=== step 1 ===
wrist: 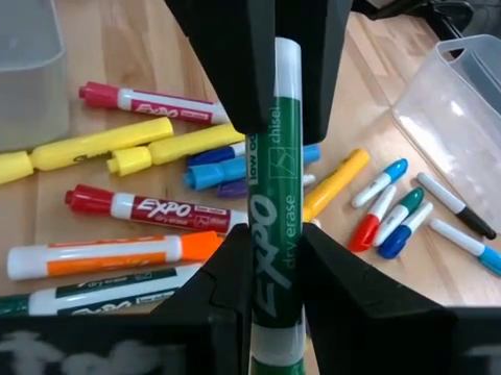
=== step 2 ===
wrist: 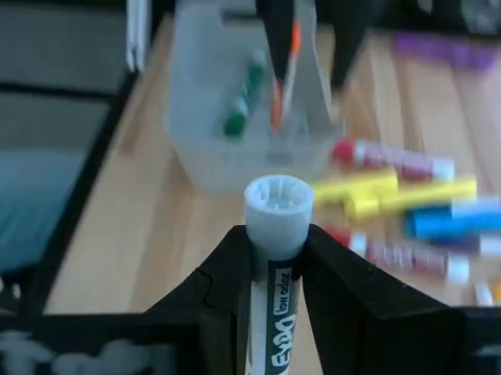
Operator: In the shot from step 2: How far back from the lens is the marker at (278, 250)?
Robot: Somewhere near 0.090 metres.
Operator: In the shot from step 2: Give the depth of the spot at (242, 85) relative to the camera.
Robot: I'd estimate 0.388 metres.
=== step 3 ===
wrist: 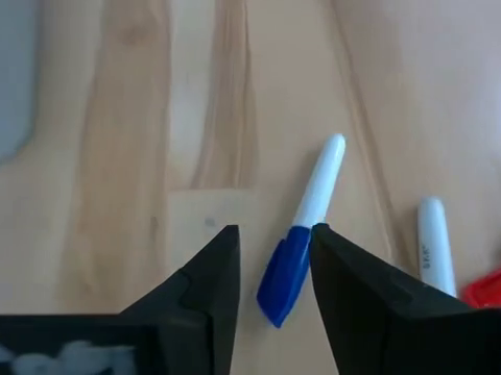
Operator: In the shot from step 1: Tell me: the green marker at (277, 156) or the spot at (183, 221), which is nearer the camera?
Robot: It's the green marker at (277, 156).
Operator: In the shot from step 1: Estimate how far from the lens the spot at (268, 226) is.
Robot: It's 0.093 metres away.
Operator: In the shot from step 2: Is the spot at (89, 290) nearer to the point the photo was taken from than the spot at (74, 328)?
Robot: No.
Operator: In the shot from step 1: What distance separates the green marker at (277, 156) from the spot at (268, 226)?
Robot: Just about 0.019 metres.
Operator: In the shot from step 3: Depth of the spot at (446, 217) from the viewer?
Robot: That's 0.153 metres.
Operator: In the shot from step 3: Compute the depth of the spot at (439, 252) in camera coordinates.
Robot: I'd say 0.138 metres.
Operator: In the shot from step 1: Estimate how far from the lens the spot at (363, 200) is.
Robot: That's 0.290 metres.
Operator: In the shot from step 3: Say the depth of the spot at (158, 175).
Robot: About 0.160 metres from the camera.
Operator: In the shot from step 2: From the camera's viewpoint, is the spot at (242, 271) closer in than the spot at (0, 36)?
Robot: Yes.
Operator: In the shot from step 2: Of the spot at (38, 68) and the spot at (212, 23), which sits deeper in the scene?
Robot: The spot at (38, 68) is further.
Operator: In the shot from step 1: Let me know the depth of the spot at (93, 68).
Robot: Looks like 0.285 metres.
